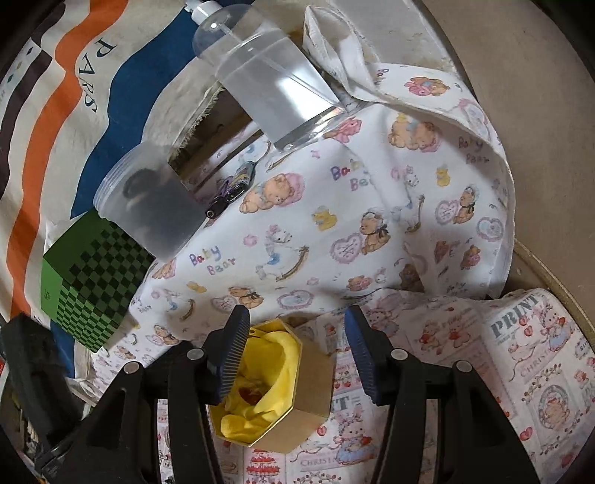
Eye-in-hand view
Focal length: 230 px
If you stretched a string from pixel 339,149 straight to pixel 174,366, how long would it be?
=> Roughly 149 millimetres.
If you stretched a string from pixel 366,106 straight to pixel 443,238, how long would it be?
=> Roughly 137 millimetres.
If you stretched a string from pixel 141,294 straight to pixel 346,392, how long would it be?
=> Roughly 229 millimetres.
